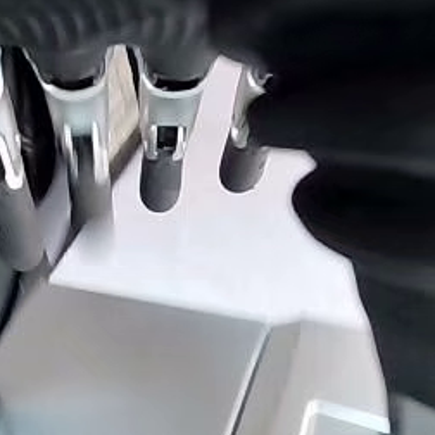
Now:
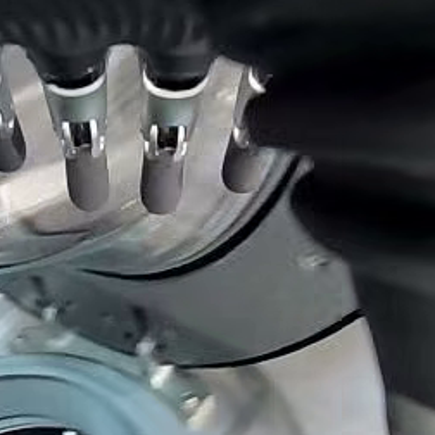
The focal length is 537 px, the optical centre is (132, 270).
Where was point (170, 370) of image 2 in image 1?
out of view
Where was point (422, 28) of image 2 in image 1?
on the gripper
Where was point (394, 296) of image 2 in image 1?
on the gripper
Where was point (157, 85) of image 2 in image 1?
on the gripper
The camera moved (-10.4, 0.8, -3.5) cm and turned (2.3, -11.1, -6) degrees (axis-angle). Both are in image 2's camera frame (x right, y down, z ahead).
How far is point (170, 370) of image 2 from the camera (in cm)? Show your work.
Same point in image 1: out of view, so can't triangulate
Estimated depth ~ 35.4 cm
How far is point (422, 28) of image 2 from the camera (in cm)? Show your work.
Same point in image 1: it moves with the camera, so can't triangulate
Estimated depth ~ 5.0 cm
